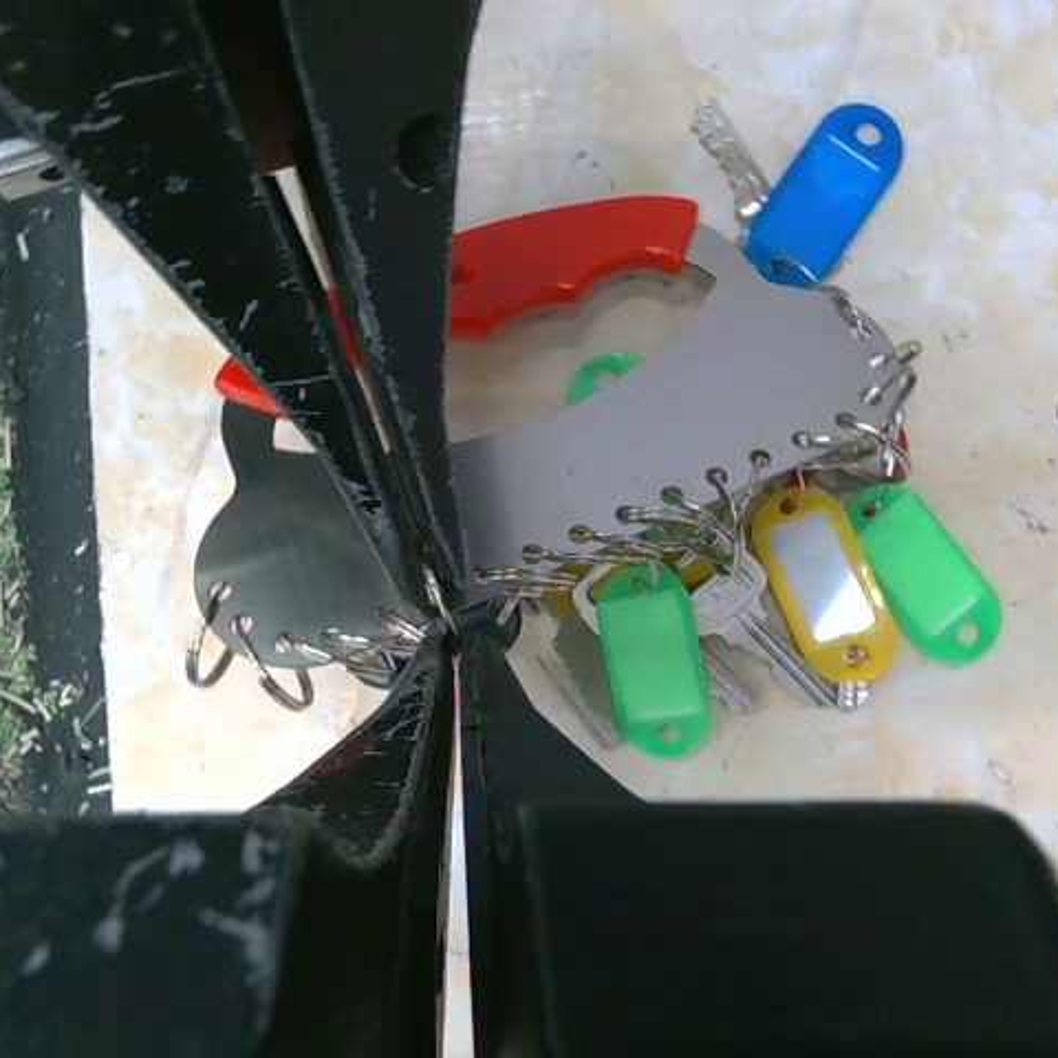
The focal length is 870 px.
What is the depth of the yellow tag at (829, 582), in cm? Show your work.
Physical span ≈ 2.2 cm
Edge pixels: (779, 605), (867, 566)
Span in the image = √((867 - 779)² + (605 - 566)²) = 96 px
Distance from the camera = focal length × physical span / span in the image = 870 × 2.2 / 96 = 19.9 cm
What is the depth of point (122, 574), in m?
0.218
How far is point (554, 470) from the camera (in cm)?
16.9
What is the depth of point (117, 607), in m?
0.218
